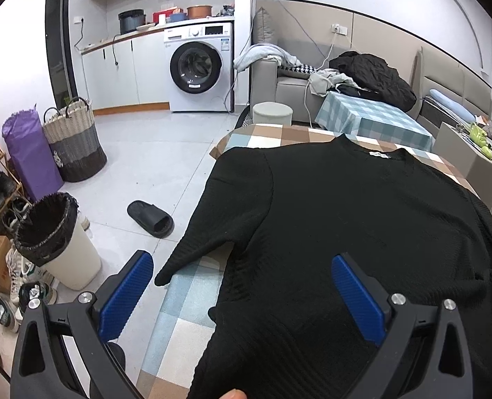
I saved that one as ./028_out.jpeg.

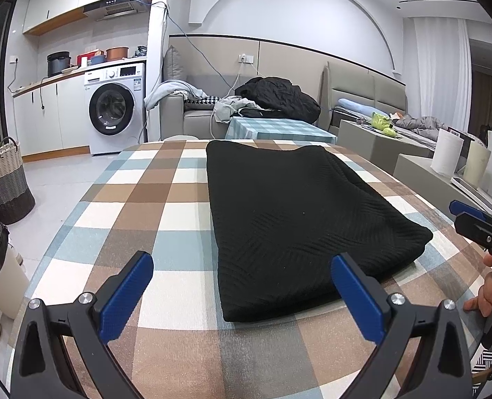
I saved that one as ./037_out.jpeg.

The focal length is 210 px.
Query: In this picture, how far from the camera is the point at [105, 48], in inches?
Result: roughly 65.1 in
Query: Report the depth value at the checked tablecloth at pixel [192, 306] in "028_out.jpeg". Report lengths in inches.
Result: roughly 8.0 in
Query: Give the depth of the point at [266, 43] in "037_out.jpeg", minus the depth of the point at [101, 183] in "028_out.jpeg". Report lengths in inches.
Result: 41.7 in
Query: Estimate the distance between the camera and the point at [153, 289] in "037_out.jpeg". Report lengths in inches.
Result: roughly 6.5 in
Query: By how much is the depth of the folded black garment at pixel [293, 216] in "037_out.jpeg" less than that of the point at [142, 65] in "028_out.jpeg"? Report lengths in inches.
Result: 54.9 in
